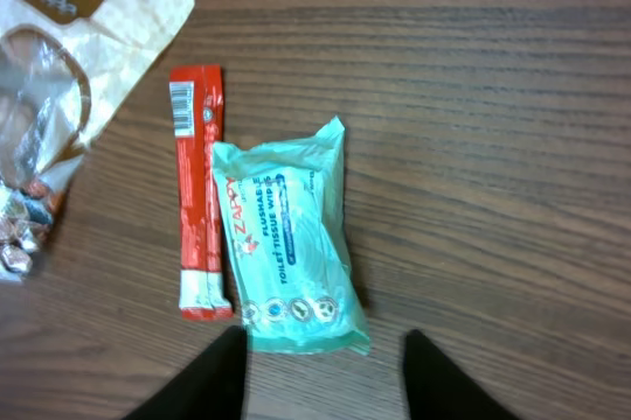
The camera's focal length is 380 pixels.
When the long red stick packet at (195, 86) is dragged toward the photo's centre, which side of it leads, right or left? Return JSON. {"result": "right"}
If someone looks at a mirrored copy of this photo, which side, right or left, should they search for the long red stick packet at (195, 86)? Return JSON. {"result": "right"}
